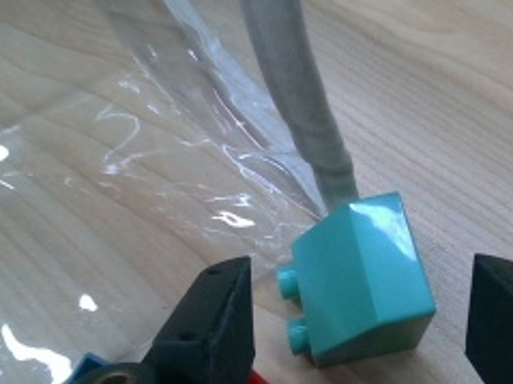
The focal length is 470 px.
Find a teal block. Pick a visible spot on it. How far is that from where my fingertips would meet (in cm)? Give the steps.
Where the fingertips would meet: at (360, 284), depth ≈ 11.2 cm
Teal block: at (353, 279), depth ≈ 10.8 cm
Ahead = object depth − fingertip depth = 10.8 − 11.2 = -0.4 cm
Right of the fingertips ≈ -0.2 cm
Down from the fingertips ≈ -0.1 cm
Total distance = √(ahead² + right² + down²) = √((-0.4)² + (-0.2)² + (-0.1)²) = 0.5 cm
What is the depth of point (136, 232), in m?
0.147
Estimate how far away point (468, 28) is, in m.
0.174
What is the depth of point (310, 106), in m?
0.086
